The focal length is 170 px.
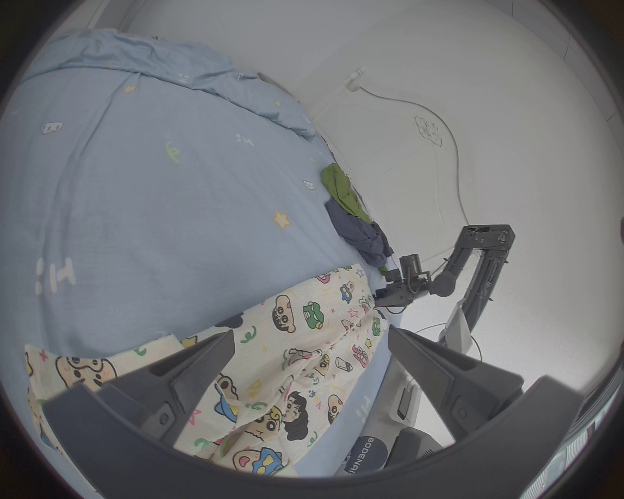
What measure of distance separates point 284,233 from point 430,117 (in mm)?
1054

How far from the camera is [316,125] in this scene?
3.522 feet

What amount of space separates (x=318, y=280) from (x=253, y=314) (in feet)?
0.483

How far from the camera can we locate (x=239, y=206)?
261 millimetres

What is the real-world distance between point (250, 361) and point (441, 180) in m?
1.032

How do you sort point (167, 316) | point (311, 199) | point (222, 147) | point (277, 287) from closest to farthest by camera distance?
1. point (167, 316)
2. point (277, 287)
3. point (222, 147)
4. point (311, 199)

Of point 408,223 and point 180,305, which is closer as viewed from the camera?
point 180,305

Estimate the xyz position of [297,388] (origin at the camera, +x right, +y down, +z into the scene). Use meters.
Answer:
(-0.015, 0.147, 0.147)

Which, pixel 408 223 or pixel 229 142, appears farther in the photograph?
pixel 408 223

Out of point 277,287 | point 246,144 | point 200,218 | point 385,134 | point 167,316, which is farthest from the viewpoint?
point 385,134

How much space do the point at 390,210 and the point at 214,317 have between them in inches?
37.47

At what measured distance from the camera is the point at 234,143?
324 mm

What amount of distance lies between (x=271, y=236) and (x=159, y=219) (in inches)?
6.76

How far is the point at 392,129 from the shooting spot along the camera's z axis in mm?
796

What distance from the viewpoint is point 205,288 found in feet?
0.552

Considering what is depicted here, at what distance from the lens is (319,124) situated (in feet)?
3.511

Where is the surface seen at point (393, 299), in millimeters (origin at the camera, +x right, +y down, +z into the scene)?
(204, 126, 390)

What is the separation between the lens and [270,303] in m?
0.209

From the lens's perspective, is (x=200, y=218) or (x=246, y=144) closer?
(x=200, y=218)

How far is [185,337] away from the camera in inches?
5.09

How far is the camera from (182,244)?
16.8 centimetres

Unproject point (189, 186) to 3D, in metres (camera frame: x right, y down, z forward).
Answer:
(-0.177, -0.092, 0.203)

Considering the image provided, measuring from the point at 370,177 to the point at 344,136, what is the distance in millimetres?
347
